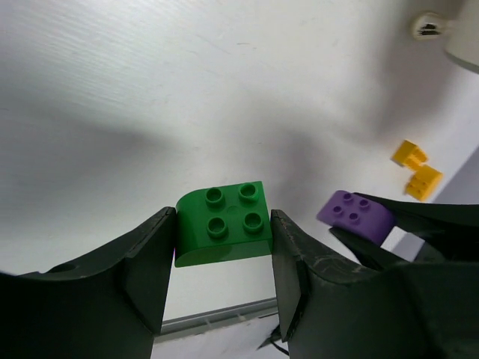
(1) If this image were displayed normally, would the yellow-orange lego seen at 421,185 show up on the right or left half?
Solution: right
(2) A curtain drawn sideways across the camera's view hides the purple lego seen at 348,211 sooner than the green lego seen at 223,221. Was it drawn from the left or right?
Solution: right
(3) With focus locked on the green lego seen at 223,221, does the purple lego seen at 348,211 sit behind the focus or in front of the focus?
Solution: behind the focus
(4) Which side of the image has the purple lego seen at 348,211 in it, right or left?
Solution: right
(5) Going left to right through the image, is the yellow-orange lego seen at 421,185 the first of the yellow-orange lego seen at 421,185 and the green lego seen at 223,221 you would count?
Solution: no
